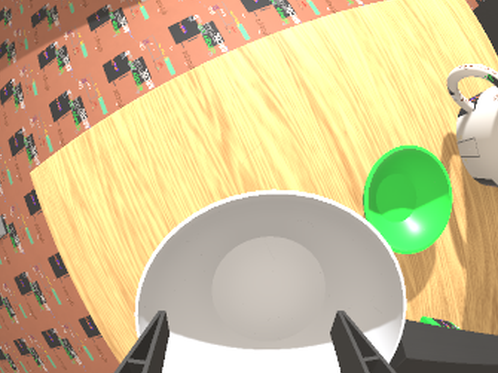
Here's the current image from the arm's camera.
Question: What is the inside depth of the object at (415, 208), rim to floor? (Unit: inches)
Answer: Approximately 1 inch

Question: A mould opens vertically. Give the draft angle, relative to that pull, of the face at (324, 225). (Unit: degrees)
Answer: Approximately 29°

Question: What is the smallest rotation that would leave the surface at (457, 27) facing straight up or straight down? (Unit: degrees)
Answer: Approximately 0°

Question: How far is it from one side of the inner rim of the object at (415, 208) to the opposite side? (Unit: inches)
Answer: Approximately 3 inches

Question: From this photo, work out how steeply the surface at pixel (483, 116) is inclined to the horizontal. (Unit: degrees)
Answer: Approximately 87°

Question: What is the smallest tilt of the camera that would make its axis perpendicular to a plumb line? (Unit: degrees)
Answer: Approximately 88°

